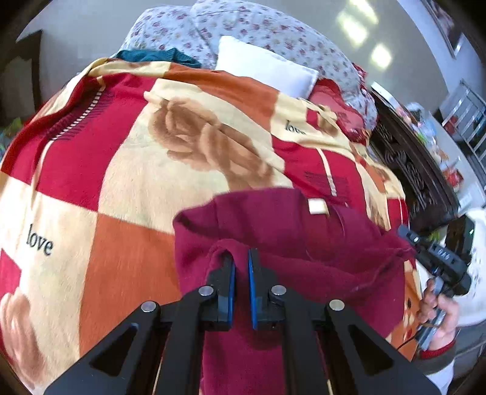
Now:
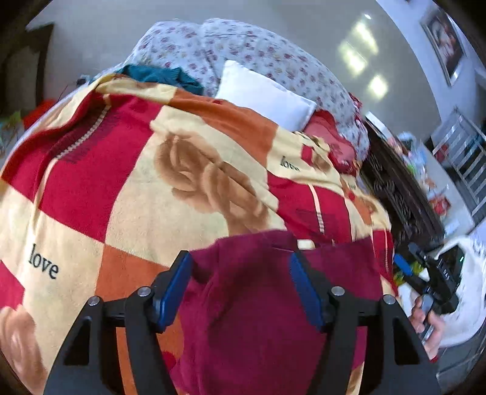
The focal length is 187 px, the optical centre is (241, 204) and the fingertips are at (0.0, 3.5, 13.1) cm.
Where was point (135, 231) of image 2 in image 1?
[129, 195]
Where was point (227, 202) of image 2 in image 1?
[227, 161]
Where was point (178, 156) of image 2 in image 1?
[174, 121]
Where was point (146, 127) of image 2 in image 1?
[141, 99]
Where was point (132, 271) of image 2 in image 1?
[127, 236]
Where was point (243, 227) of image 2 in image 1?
[245, 184]
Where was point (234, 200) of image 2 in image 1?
[234, 160]
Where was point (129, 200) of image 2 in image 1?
[122, 165]
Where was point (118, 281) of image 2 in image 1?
[113, 248]
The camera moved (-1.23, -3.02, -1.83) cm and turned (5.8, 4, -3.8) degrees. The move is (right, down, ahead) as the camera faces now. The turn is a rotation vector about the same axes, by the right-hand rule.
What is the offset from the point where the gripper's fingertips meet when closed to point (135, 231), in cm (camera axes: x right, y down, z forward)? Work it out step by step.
In image 1: (129, 195)
Lens distortion: too large to triangulate
Depth ≈ 17.6 cm
Right of the camera ≈ -11.4 cm
Down from the camera ≈ 3.0 cm
Offset = (right, down, depth) − fingertips = (-11.4, 3.0, 17.6) − (0.0, 3.5, 13.1) = (-11.4, -0.5, 4.5) cm
Between the fingers? no
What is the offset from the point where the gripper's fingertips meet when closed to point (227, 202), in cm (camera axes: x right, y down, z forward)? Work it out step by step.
In image 1: (227, 161)
Lens distortion: small
Corrected for the turn = (227, 161) rotated by (-5.8, -4, 3.8) degrees = (216, 179)
Parallax in y = 179 − 202 = -23 px
Pixels from centre = 179 − 204 = -25 px
Depth = (focal length × move down − pixels from centre × move ahead) ÷ parallax = (187 × (-3.02) − (-25) × (-1.83)) ÷ (-23) = (-564.74 − 45.75) ÷ (-23) = -610.49 ÷ (-23) = 26.5 cm
Right of the camera = (x − centre x) × depth ÷ focal length = (227 − 241) × 26.5 ÷ 187 = -2.0 cm
Down from the camera = (y − centre y) × depth ÷ focal length = (202 − 204) × 26.5 ÷ 187 = -0.3 cm
Offset = (right, down, depth) − fingertips = (-2.0, -0.3, 26.5) − (0.0, 3.5, 13.1) = (-2.0, -3.8, 13.4) cm
Between the fingers? no
